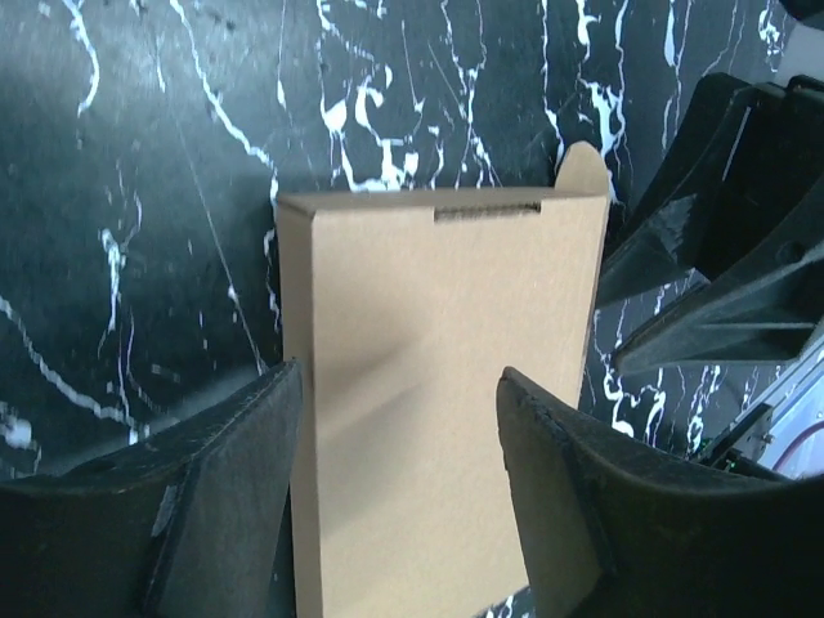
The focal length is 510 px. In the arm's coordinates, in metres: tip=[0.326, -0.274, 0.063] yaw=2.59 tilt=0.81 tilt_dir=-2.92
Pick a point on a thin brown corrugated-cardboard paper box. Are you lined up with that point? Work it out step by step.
Thin brown corrugated-cardboard paper box: pixel (419, 292)
Where the gripper would land if lowered straight down: (368, 358)
Gap right in the picture: about 0.019 m
Gap up in the picture: about 0.019 m
Picture right, in the arm's axes = (cos(yaw), sin(yaw)) = (cos(2.59), sin(2.59)) = (-0.852, 0.524)
Picture up, in the arm's axes = (-sin(yaw), cos(yaw)) = (-0.524, -0.852)
Move = gap right * picture right + gap up * picture up = 0.019 * (-0.852, 0.524) + 0.019 * (-0.524, -0.852) = (-0.026, -0.006) m
New position = tip + move = (0.326, -0.274) + (-0.026, -0.006) = (0.300, -0.280) m
Distance to move = sqrt((-0.026)^2 + (-0.006)^2) = 0.027 m
Lined up (within 0.02 m)? 0.027 >= 0.02, so no
